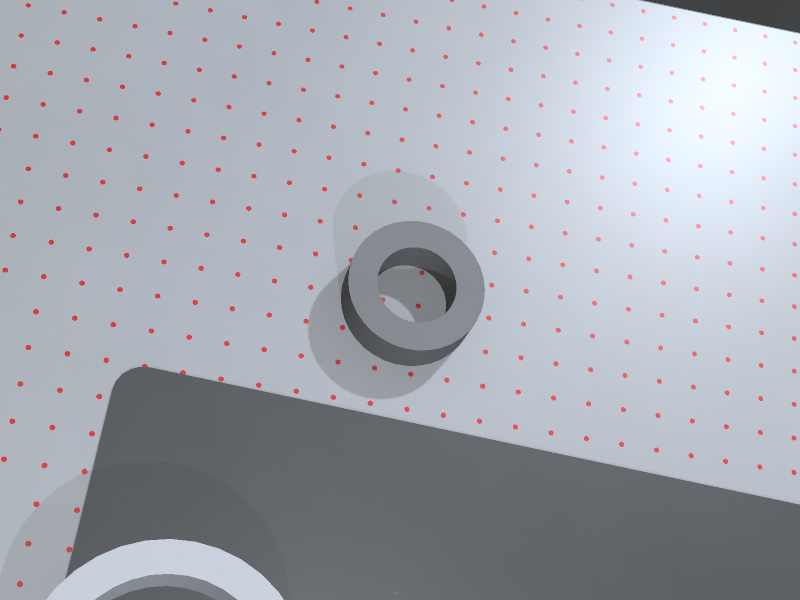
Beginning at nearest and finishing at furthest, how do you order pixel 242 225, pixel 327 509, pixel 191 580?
pixel 191 580 → pixel 327 509 → pixel 242 225

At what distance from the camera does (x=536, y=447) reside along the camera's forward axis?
0.585m

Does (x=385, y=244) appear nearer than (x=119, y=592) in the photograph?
No

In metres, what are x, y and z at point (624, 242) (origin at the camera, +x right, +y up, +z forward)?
(0.096, 0.025, 0.626)

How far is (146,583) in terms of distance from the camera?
527 mm

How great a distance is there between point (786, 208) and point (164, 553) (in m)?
0.313

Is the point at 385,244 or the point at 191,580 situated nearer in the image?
the point at 191,580

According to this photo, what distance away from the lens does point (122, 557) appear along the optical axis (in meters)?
0.514

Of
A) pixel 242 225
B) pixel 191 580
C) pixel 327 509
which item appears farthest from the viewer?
pixel 242 225

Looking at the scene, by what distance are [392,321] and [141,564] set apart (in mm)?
134

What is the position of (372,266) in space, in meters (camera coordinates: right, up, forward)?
(-0.011, 0.013, 0.578)

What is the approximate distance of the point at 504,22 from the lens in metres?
0.654

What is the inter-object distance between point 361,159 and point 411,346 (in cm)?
9.2

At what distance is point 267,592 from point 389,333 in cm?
11.2

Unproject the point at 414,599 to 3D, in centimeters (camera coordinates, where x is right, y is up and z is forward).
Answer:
(0.5, -11.3, 55.2)

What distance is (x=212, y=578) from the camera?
51.7cm

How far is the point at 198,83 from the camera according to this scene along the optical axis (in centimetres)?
61.4

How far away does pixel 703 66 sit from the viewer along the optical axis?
2.187 ft

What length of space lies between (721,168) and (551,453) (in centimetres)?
15.8

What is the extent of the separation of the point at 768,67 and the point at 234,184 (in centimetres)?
25.5

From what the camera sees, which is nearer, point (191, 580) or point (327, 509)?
point (191, 580)

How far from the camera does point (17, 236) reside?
57.5cm

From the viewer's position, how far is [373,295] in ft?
1.883
